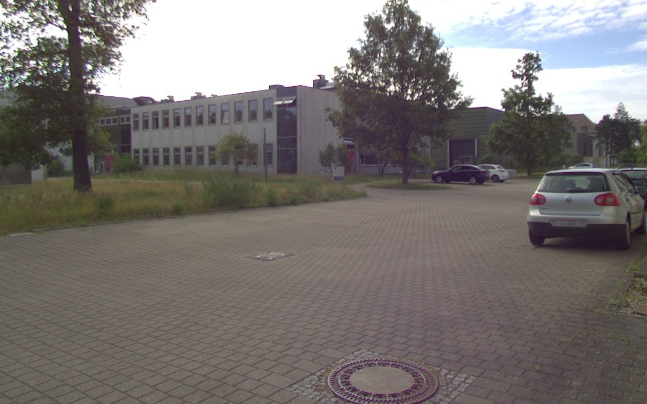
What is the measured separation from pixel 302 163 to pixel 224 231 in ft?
97.0

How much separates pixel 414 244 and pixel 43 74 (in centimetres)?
1572

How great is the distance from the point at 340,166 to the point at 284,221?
26.0 m

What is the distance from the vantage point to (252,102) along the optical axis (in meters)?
44.2

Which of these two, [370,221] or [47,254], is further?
[370,221]

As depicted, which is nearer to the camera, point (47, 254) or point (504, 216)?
point (47, 254)

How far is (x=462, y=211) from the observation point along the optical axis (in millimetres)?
15716

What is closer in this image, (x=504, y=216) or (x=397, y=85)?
(x=504, y=216)

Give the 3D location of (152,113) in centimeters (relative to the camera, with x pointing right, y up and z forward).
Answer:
(-1893, 956, 5403)

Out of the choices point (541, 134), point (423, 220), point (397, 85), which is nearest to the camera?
point (423, 220)

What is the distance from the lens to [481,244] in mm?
9495

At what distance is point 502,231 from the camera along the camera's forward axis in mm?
11446

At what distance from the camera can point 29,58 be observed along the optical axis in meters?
21.8

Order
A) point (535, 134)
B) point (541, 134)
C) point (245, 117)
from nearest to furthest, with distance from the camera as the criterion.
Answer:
point (245, 117) < point (541, 134) < point (535, 134)

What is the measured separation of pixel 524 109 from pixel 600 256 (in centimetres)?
4750

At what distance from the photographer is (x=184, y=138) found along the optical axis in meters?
50.6

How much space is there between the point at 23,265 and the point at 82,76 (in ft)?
44.5

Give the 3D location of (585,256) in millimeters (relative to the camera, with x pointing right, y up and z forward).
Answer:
(4356, -879, 7909)

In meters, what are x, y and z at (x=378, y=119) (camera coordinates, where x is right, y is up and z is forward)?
(3.68, 5.34, 31.56)

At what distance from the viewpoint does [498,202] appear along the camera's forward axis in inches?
827

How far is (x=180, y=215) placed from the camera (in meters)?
14.4

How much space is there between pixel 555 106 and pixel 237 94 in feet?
114

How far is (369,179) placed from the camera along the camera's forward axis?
123 feet
